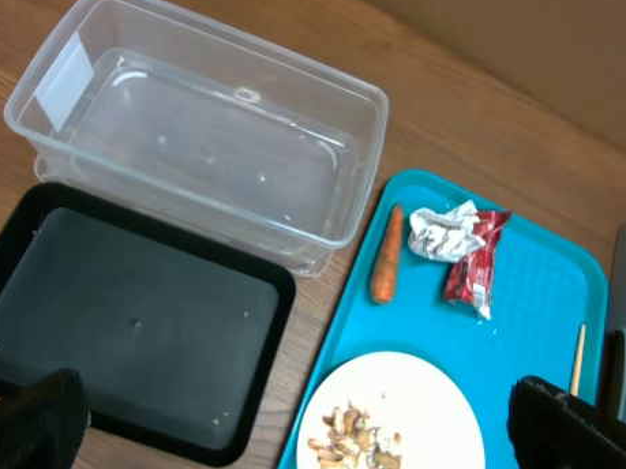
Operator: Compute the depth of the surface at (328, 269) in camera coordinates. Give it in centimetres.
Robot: Roughly 48.8 cm from the viewpoint.
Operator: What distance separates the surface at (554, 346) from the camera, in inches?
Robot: I'd estimate 20.6 in.
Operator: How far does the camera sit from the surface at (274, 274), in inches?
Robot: Somewhere near 18.0 in.
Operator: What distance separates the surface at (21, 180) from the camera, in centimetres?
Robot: Maybe 43.5 cm.
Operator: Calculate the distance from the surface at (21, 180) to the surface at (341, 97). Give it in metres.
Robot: Straight line: 0.338 m.
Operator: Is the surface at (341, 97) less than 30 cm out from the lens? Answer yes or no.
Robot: no
